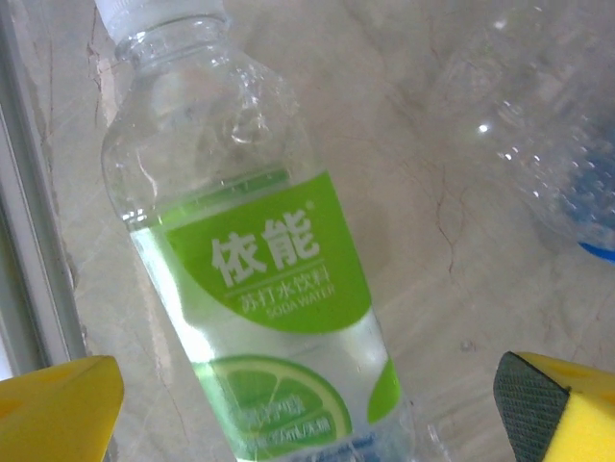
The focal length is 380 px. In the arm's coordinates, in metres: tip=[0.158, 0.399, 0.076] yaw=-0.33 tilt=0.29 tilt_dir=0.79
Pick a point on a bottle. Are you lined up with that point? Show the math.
Bottle: at (221, 188)
Where the gripper would land: (305, 361)
Gap right in the image ≈ -0.019 m
Gap up in the image ≈ 0.045 m
Image right, in the arm's axes = (cos(yaw), sin(yaw)) = (cos(-0.33), sin(-0.33)) = (0.946, -0.324)
Image up, in the arm's axes = (-sin(yaw), cos(yaw)) = (0.324, 0.946)
Move = gap right × image right + gap up × image up = -0.019 × (0.946, -0.324) + 0.045 × (0.324, 0.946) = (-0.003, 0.049) m
New position = tip + move = (0.158, 0.399) + (-0.003, 0.049) = (0.155, 0.448) m
Length of the move = √((-0.003)² + 0.049²) = 0.049 m
Lined up (within 0.02 m)? 0.049 ≥ 0.02, so no
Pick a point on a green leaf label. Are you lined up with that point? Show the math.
Green leaf label: at (274, 257)
Where the gripper would land: (305, 361)
Gap right in the image ≈ -0.008 m
Gap up in the image ≈ 0.028 m
Image right, in the arm's axes = (cos(yaw), sin(yaw)) = (cos(-0.33), sin(-0.33)) = (0.946, -0.324)
Image up, in the arm's axes = (-sin(yaw), cos(yaw)) = (0.324, 0.946)
Move = gap right × image right + gap up × image up = -0.008 × (0.946, -0.324) + 0.028 × (0.324, 0.946) = (0.002, 0.029) m
New position = tip + move = (0.158, 0.399) + (0.002, 0.029) = (0.160, 0.428) m
Length of the move = √(0.002² + 0.029²) = 0.029 m
Lined up (within 0.02 m)? 0.029 ≥ 0.02, so no
